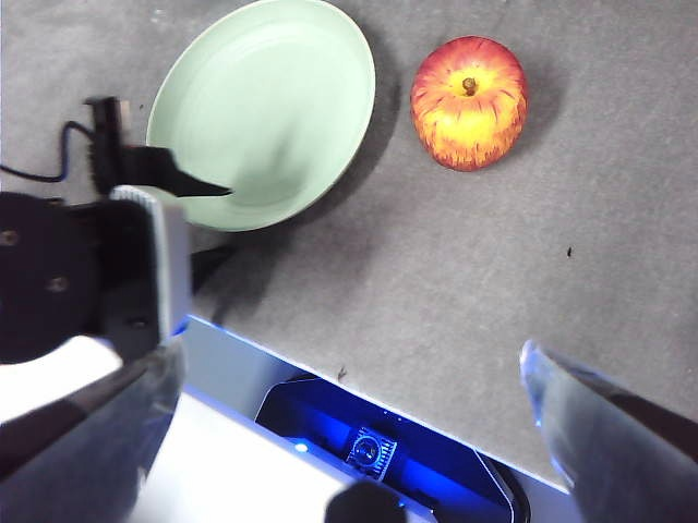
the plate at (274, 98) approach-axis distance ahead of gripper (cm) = 32
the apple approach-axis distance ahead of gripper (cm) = 17
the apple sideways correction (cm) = right: 6
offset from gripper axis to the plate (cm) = left: 7, up: 5
